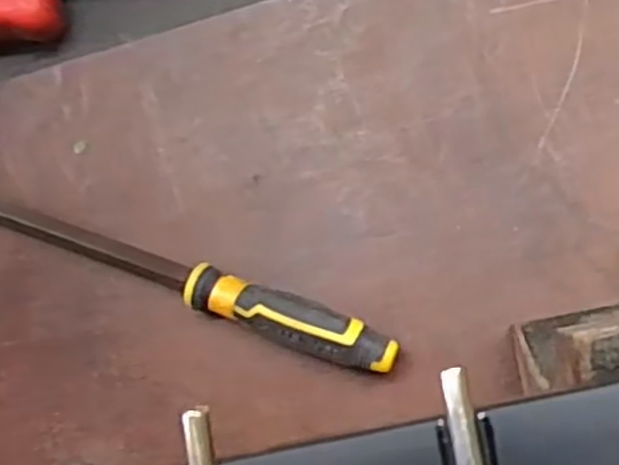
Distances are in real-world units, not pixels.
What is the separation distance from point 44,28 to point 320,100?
3.37 inches

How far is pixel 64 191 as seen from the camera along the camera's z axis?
0.668 feet

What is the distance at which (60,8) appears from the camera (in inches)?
9.16

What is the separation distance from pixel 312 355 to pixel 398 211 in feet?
0.132

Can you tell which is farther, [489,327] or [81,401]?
[81,401]

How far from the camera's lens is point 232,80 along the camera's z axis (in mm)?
201

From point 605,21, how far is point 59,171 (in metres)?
0.138

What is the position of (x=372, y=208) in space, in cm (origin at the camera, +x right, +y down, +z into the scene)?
(1.5, -0.6, 19.2)

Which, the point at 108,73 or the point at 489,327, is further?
the point at 108,73

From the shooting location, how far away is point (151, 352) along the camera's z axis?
0.197 metres

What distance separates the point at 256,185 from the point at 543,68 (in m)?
0.075

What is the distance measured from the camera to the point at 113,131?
0.205 meters

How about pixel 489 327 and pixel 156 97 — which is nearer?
pixel 489 327

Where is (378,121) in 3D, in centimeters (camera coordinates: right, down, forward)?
(1.7, -2.7, 19.3)

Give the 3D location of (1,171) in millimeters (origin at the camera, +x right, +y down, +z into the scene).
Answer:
(-76, -15, 208)

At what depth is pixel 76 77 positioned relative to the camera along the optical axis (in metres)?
0.208

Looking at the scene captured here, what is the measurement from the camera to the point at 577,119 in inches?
7.26

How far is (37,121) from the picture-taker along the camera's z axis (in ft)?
0.683

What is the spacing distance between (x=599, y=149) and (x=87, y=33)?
14.8 cm

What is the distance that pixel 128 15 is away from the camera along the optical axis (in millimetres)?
238
